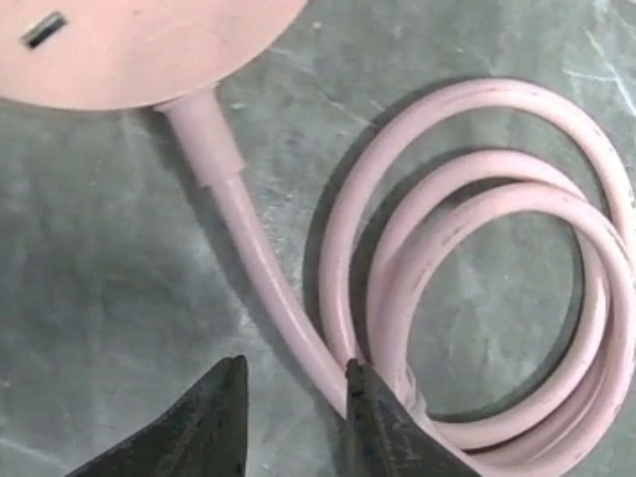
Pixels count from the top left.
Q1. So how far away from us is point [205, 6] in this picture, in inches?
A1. approximately 5.6 inches

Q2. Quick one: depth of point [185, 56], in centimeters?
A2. approximately 14.1 centimeters

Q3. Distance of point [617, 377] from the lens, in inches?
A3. approximately 8.9 inches

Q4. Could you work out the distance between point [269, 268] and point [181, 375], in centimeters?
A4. approximately 3.4 centimeters

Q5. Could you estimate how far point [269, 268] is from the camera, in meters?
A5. approximately 0.172 meters

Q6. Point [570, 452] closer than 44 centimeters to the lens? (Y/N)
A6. Y

